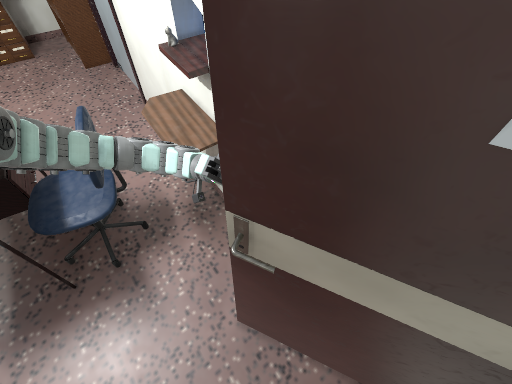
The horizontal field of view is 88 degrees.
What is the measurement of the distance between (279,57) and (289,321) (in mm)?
1015

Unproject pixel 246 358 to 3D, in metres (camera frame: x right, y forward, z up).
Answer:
(-0.050, 1.406, -0.880)

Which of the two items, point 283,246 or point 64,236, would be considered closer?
point 283,246

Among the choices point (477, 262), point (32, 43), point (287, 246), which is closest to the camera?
point (477, 262)

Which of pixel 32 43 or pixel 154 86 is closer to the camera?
pixel 154 86

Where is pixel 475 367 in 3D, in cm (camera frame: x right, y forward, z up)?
(53.4, 64.7, -42.7)

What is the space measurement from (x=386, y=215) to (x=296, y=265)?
304 millimetres

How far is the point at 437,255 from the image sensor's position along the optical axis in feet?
1.34

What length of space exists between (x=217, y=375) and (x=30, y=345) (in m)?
1.01

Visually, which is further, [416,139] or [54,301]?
[54,301]

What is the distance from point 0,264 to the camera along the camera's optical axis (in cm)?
166.3

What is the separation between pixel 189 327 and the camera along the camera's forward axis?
1485 mm

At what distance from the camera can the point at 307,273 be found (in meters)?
0.65

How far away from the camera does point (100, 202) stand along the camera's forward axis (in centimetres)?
140.0

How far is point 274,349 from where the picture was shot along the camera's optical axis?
1435mm

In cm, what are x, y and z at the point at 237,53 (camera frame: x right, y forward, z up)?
(-2.1, 29.9, 15.6)

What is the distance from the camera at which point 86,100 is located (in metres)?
2.69

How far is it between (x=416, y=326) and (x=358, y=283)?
0.620 feet

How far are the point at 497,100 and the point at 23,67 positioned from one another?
420.7cm

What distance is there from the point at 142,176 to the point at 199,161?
1698 mm

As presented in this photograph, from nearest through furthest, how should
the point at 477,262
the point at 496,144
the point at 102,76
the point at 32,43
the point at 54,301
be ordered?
1. the point at 496,144
2. the point at 477,262
3. the point at 54,301
4. the point at 102,76
5. the point at 32,43

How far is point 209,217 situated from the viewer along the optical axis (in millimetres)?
1916

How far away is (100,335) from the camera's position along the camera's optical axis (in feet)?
4.75
